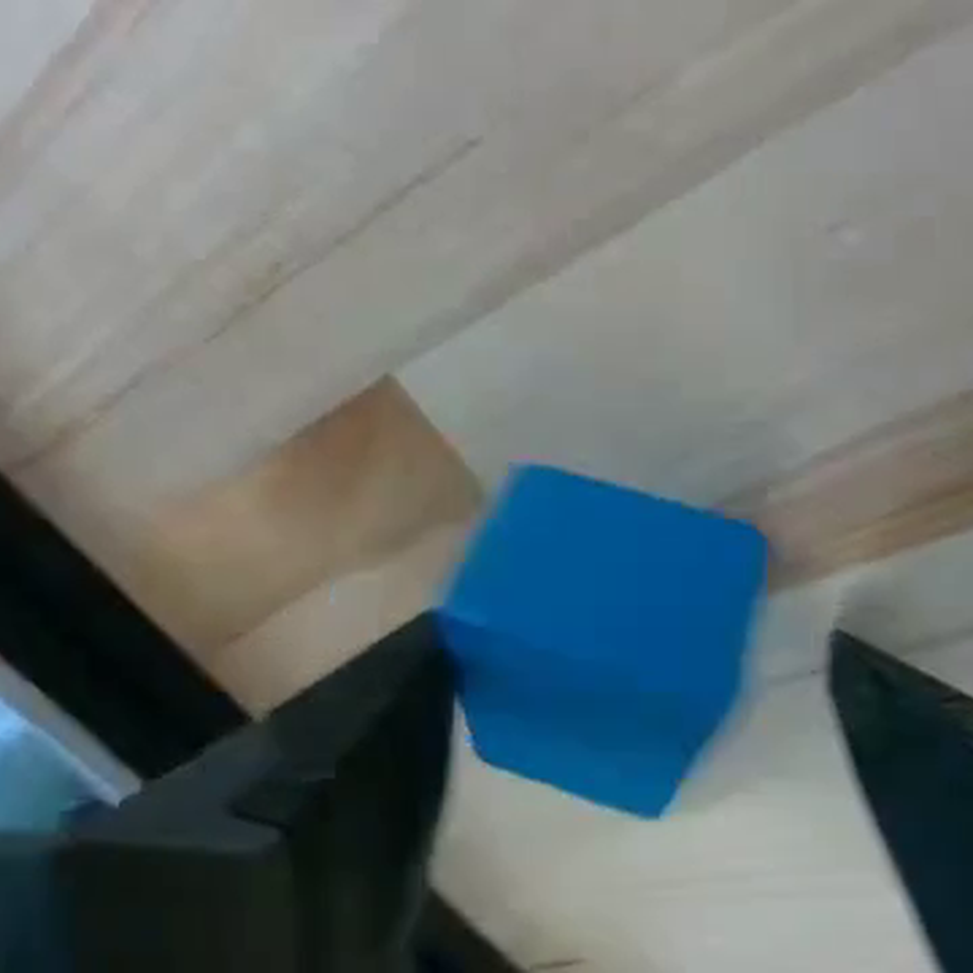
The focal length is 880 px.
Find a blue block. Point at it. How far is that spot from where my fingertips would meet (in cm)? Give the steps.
Where the fingertips would meet: pixel (640, 647), depth ~ 11.0 cm
Blue block: pixel (595, 609), depth ~ 9.1 cm
Ahead = object depth - fingertip depth = 9.1 - 11.0 = -1.9 cm
Right of the fingertips ~ -0.6 cm
Down from the fingertips ~ -0.7 cm
Distance = sqrt(ahead**2 + right**2 + down**2) = sqrt((-1.9)**2 + (-0.6)**2 + (-0.7)**2) = 2.1 cm
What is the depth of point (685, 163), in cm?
7.9
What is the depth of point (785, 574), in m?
0.103
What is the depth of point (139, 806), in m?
0.062
